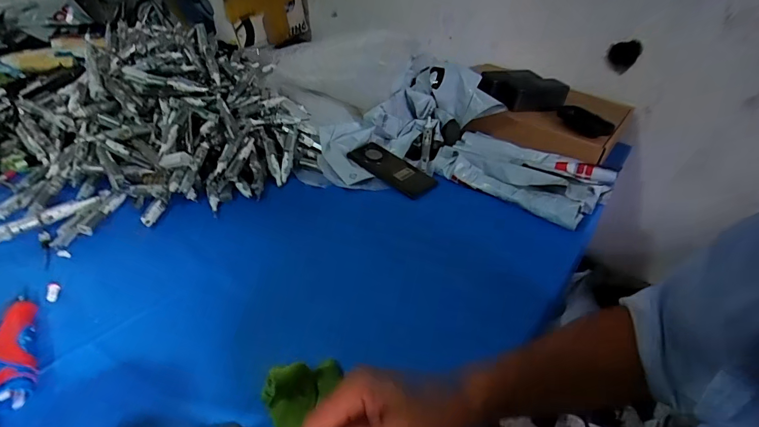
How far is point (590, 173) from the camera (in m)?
0.683
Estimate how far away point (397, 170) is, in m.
0.721
